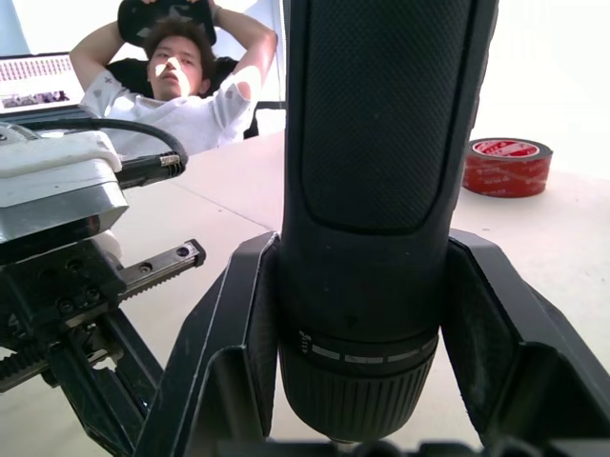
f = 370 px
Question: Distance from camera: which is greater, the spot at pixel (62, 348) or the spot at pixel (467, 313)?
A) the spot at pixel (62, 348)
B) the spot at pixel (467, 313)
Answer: A

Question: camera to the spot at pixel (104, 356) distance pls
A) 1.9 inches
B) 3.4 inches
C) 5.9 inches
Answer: C

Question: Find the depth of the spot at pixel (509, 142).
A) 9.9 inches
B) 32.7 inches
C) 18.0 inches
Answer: C

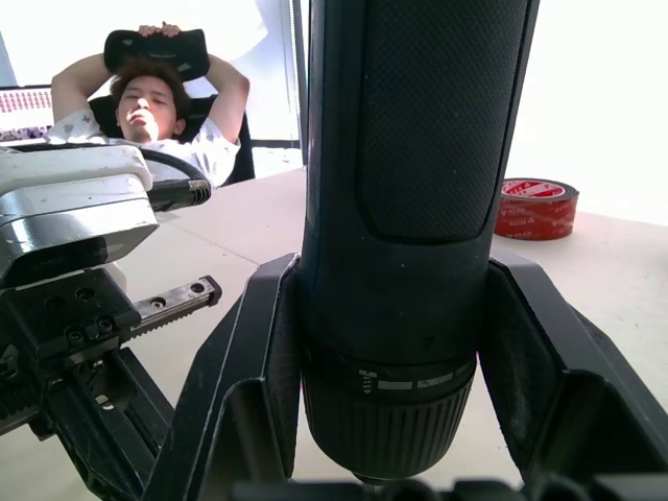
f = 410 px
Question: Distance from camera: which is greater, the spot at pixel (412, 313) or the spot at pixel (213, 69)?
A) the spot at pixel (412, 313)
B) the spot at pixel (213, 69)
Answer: B

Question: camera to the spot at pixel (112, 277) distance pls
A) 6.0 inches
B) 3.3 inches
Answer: A

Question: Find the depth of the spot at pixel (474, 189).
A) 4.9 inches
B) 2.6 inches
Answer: B

